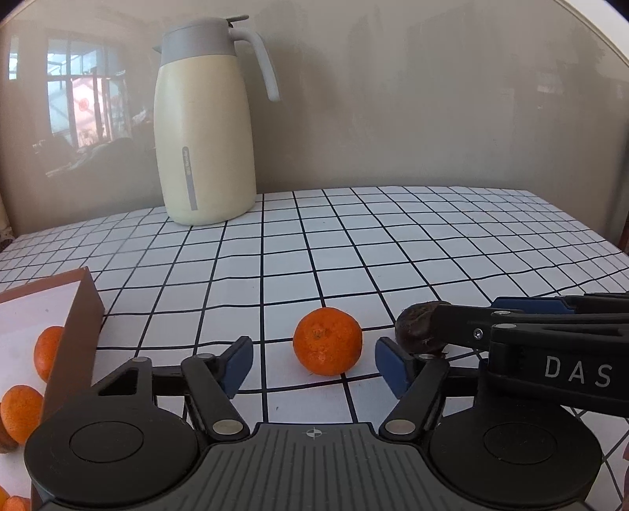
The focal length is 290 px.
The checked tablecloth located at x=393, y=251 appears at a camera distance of 0.29 metres.
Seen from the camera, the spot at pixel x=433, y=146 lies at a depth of 0.47 metres.
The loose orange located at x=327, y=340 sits 0.15 metres from the camera.
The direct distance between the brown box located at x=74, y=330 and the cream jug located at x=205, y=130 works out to 0.26 metres.
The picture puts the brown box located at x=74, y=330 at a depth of 0.14 metres.
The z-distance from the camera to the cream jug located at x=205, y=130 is 0.30 metres.
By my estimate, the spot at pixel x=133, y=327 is 0.20 metres from the camera.
